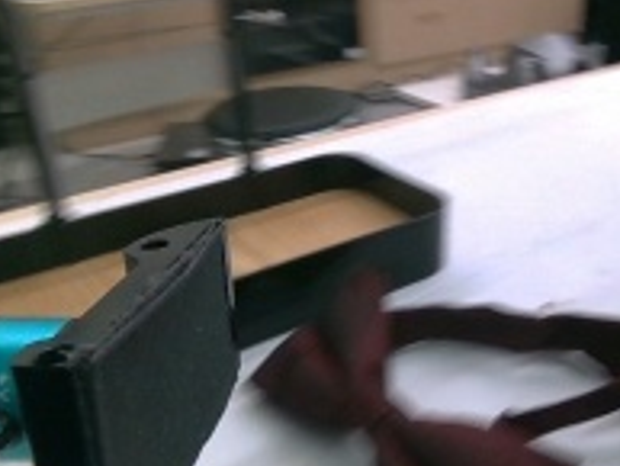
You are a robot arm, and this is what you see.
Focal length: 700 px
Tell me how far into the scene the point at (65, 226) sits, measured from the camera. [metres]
0.3 meters

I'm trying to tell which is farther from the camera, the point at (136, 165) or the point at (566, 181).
the point at (136, 165)

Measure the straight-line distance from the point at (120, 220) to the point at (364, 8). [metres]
2.7 meters

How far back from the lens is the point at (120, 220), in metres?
0.3 meters

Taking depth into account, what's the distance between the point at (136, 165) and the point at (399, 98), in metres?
1.1 meters

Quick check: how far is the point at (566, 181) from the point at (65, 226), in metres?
0.3 meters

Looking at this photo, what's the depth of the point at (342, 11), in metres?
2.9 meters

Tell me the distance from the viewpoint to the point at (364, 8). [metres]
2.9 meters

